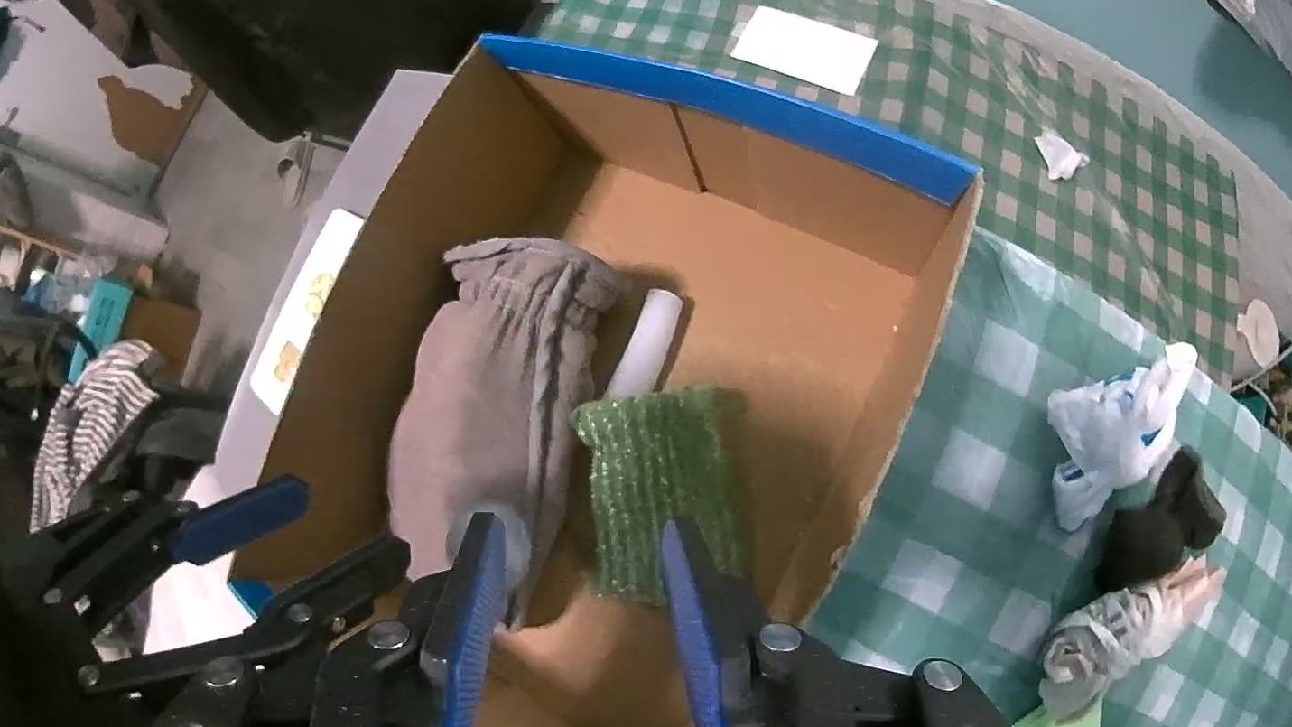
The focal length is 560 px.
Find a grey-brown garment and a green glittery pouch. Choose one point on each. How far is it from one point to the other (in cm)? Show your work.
Grey-brown garment: at (479, 437), depth ≈ 25.4 cm
Green glittery pouch: at (660, 461), depth ≈ 25.5 cm
Offset across the image ≈ 8.4 cm
Depth offset = 25.5 - 25.4 = 0.1 cm
Total distance = sqrt(offset across the image^2 + depth offset^2) = sqrt(8.4^2 + 0.1^2) = 8.4 cm
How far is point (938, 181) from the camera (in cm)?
15.6
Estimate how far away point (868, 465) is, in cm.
16.4
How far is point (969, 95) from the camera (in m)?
0.513
